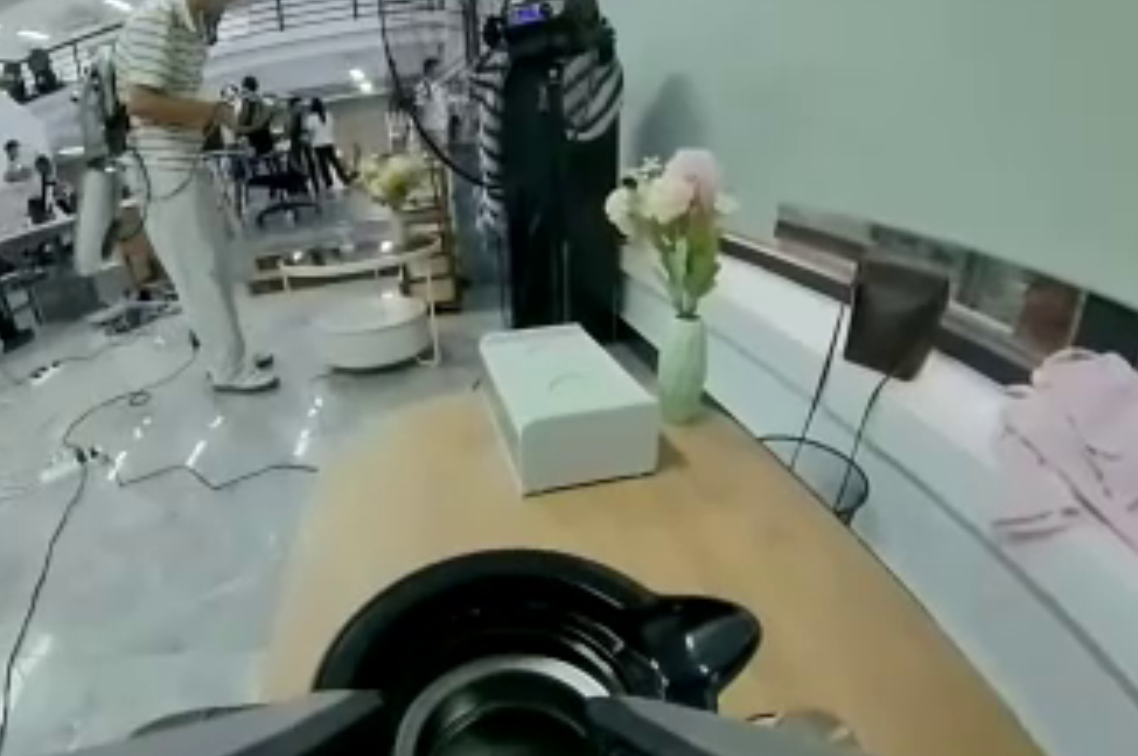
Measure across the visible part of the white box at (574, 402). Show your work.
Real size: about 15.2 cm
Endpoints: (495, 416), (647, 391)
Size in the image = sqrt((647 - 495)^2 + (416 - 391)^2) = 154 px
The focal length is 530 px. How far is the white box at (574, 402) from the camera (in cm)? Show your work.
Depth = focal length * real size / size in the image = 530 * 15.2 / 154 = 52.3 cm
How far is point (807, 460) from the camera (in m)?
1.02
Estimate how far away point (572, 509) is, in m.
0.49
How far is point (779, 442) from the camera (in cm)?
110.7
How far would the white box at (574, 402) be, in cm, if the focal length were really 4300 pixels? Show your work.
Depth = focal length * real size / size in the image = 4300 * 15.2 / 154 = 424.4 cm
